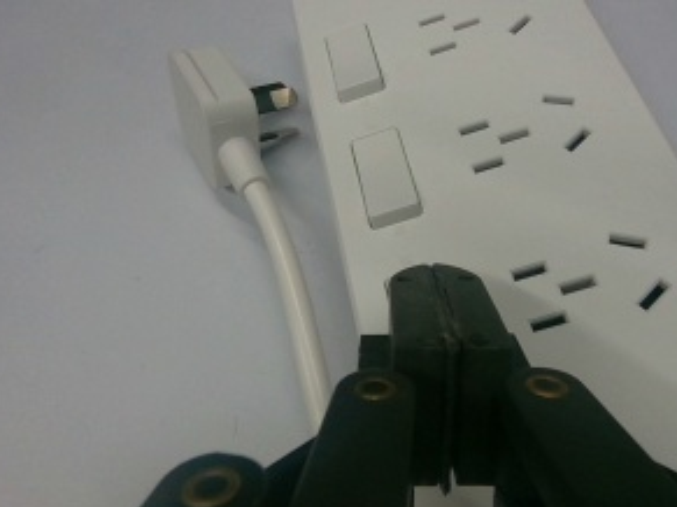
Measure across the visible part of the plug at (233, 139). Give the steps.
True size ≈ 3.7 cm
Edges: (233, 68), (233, 187)
Apparent size = 187 − 68 = 119 px
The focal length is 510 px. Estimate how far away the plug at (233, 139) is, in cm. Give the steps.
Distance from the camera = focal length × true size / apparent size = 510 × 3.7 / 119 = 15.9 cm
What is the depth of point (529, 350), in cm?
10.9
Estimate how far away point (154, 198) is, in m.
0.182
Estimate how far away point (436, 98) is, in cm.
14.2
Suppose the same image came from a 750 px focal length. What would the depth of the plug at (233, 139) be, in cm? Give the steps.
Distance from the camera = focal length × true size / apparent size = 750 × 3.7 / 119 = 23.3 cm
